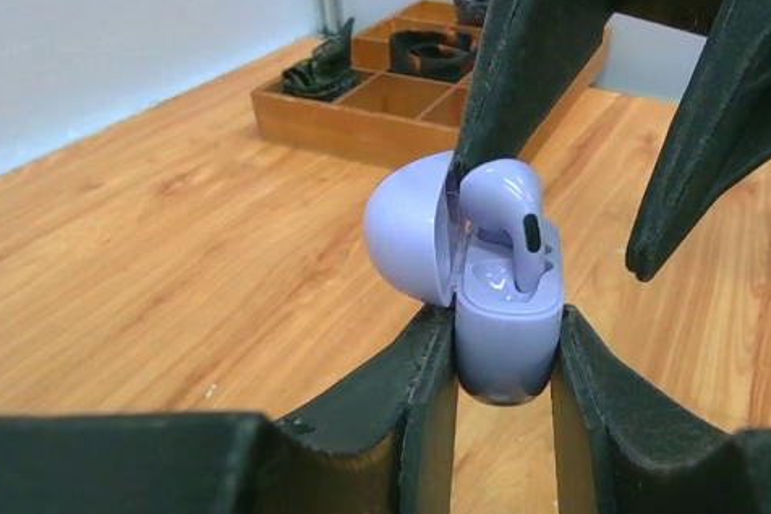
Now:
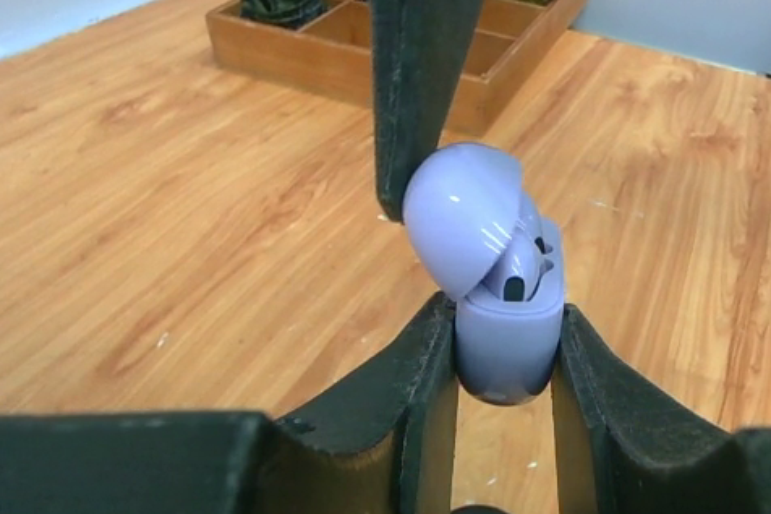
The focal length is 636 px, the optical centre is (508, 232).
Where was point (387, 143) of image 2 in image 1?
moved
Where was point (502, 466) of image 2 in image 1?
[529, 503]
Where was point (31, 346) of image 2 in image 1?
[94, 399]
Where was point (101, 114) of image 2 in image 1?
[157, 187]
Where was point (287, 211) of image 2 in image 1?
[324, 269]
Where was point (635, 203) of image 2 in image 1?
hidden
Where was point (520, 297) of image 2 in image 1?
moved
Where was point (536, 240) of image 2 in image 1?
moved
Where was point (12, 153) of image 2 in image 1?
[80, 225]
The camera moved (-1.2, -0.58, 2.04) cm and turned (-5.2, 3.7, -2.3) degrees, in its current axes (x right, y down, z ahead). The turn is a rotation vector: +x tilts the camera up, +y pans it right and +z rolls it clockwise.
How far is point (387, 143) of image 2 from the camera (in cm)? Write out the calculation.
In image 1: it moved, so can't triangulate
Estimated depth ≈ 12.2 cm
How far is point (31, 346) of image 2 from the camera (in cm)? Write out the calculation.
In image 1: (94, 399)
Lens distortion: too large to triangulate
Estimated depth ≈ 32.3 cm
